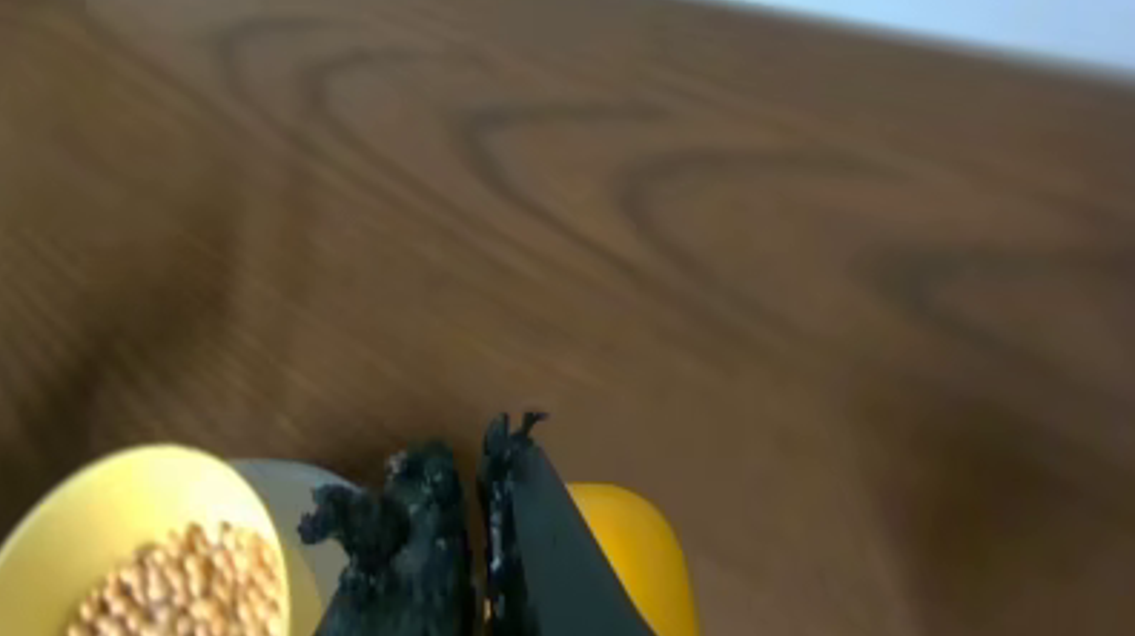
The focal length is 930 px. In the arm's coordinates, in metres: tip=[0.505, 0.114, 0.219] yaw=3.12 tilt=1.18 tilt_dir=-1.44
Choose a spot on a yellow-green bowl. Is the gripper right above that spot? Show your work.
Yellow-green bowl: at (156, 491)
Where the gripper would land: below the image
Error right in the image ≈ -0.157 m
Error up in the image ≈ 0.090 m
Image right, in the arm's axes = (cos(yaw), sin(yaw)) = (cos(3.12), sin(3.12)) = (-1.000, 0.022)
Image up, in the arm's axes = (-sin(yaw), cos(yaw)) = (-0.022, -1.000)
Move = error right × image right + error up × image up = -0.157 × (-1.000, 0.022) + 0.090 × (-0.022, -1.000) = (0.155, -0.093) m
Goal = tip + move = (0.505, 0.114) + (0.155, -0.093) = (0.660, 0.021) m
Distance to move = √(0.155² + (-0.093)²) = 0.181 m
Lined up (within 0.02 m)? 0.181 ≥ 0.02, so no
